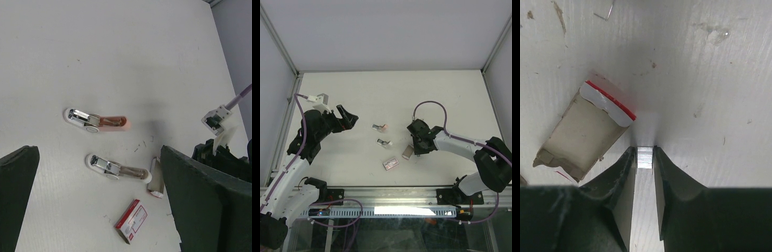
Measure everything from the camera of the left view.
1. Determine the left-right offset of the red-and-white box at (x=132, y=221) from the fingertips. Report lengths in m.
0.062 m to the right
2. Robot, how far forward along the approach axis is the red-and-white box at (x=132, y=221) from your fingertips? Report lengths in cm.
2.5 cm
